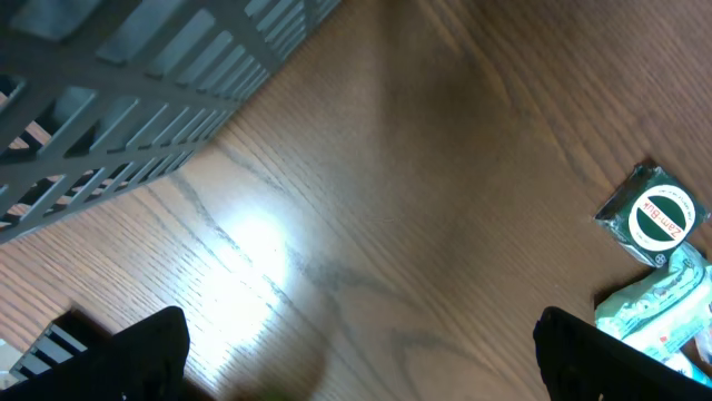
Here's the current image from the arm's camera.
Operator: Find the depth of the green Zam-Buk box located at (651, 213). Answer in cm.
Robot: Roughly 29.7 centimetres
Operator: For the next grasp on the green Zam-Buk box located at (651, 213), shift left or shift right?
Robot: Right
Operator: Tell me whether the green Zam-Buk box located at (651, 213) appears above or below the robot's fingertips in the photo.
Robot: Above
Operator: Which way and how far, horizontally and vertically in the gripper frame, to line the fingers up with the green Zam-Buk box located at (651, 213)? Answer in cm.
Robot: Right 24.3 centimetres, then down 6.8 centimetres
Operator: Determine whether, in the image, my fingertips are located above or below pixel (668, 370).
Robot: Above
